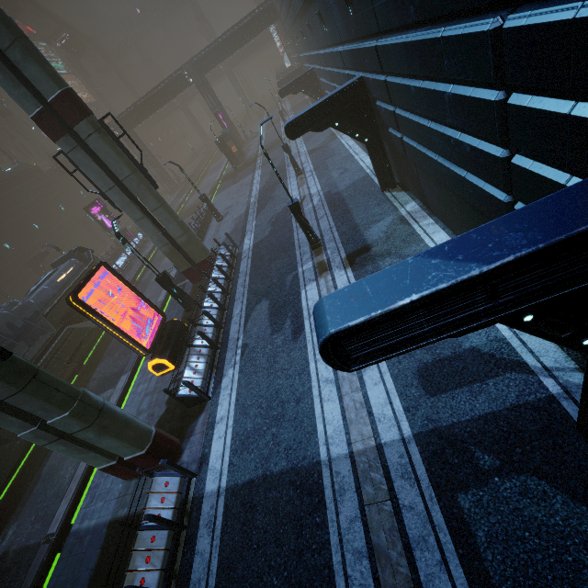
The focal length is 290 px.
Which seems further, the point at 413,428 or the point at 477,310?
the point at 413,428

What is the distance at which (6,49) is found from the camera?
10.9m

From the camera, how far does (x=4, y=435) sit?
1416 cm

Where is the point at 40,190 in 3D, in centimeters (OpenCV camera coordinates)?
(-3589, -1466, 4169)

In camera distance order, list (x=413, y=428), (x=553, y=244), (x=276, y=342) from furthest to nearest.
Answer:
(x=276, y=342) > (x=413, y=428) > (x=553, y=244)

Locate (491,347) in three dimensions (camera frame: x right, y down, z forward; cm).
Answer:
(465, 127, 693)

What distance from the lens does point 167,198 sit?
158 ft

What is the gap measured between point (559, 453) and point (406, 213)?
9.48 metres

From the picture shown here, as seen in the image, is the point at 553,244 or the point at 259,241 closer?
the point at 553,244

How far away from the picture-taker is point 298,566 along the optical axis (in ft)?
19.2

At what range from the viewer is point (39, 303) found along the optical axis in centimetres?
1981

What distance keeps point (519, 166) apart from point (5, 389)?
10919mm

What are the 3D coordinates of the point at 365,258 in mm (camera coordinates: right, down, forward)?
(2814, -1398, 11617)

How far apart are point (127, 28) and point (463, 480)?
3962 inches

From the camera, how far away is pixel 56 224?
42.2 metres

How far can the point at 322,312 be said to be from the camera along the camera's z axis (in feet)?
10.3

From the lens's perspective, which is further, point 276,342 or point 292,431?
point 276,342

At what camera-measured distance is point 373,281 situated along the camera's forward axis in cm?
306

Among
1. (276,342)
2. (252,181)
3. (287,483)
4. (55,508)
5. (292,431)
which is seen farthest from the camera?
(252,181)

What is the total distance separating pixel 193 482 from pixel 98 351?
17131 mm

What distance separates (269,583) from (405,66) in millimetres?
11970

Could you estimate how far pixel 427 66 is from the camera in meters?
6.22

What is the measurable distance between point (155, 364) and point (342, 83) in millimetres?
17243
